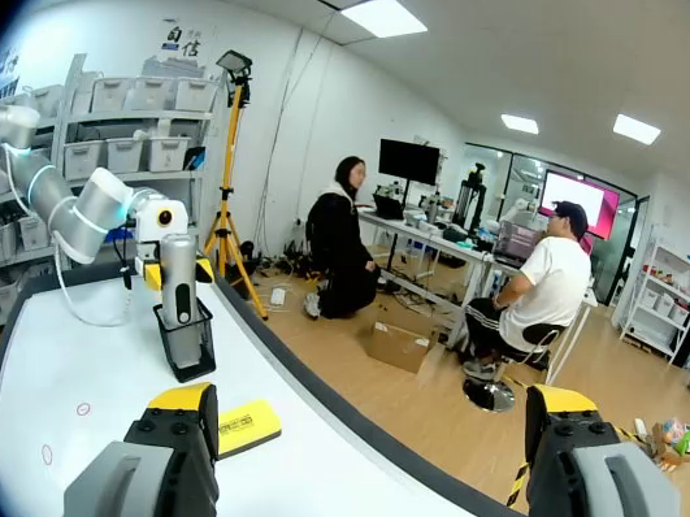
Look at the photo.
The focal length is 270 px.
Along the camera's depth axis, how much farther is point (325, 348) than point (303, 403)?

Relative to the camera, point (325, 348) is deeper than point (303, 403) by 1.36 m.

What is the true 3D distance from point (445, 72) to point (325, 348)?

The real-world distance between point (445, 72) and point (325, 348) is approximately 3.56 m.

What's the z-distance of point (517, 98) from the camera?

Point (517, 98) lies at roughly 2.76 m from the camera.

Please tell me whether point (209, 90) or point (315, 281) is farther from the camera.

Of point (209, 90) and point (315, 281), the one with the larger depth is point (315, 281).

